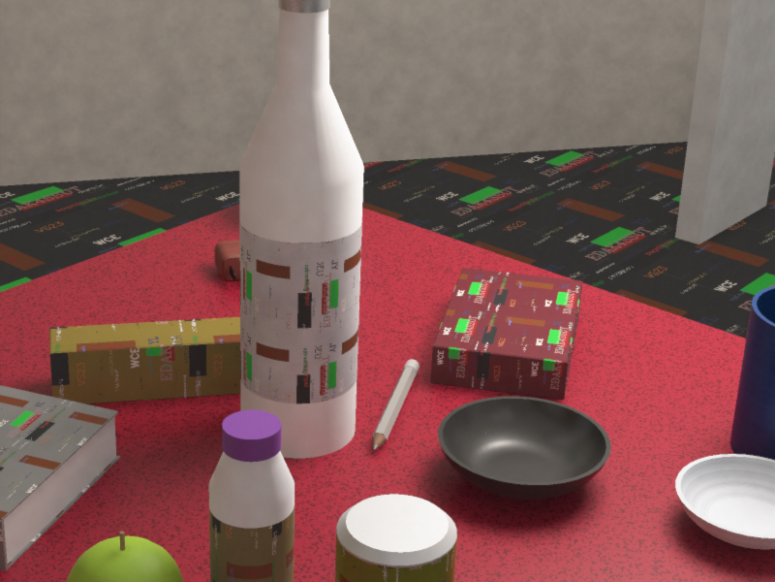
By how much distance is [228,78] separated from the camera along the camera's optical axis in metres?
3.415

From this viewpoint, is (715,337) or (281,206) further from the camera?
(715,337)

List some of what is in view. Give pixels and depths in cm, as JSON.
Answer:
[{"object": "bottle", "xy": [251, 503], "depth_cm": 73.9}]

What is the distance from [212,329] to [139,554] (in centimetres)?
28.7

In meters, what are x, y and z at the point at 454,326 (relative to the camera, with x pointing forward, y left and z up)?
(1.055, -0.049, -0.026)

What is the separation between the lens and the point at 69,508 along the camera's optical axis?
879 millimetres

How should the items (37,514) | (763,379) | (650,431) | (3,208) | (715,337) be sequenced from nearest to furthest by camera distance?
(37,514) → (763,379) → (650,431) → (715,337) → (3,208)

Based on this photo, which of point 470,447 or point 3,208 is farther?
point 3,208

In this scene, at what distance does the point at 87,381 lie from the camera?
0.986 metres

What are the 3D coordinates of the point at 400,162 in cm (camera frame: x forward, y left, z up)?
(361.3, -3.2, 31.7)

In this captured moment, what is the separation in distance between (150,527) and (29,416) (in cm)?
11.2

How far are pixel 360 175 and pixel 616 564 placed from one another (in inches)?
10.86

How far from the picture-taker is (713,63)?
3.040 metres

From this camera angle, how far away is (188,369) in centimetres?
99.8

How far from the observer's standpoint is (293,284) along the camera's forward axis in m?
0.889

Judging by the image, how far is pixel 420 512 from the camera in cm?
64.8

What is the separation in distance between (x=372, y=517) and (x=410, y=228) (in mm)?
676

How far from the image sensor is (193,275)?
119.1 centimetres
